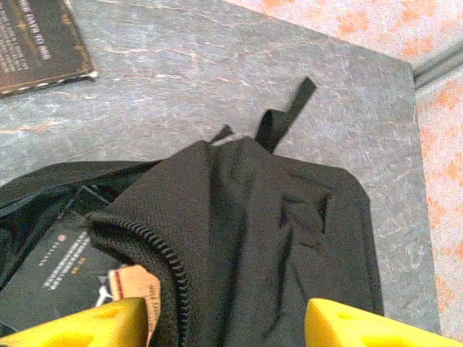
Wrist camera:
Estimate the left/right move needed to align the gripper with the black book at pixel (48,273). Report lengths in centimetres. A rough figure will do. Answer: 17 cm to the left.
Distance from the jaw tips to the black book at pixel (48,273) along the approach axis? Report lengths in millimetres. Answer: 167 mm.
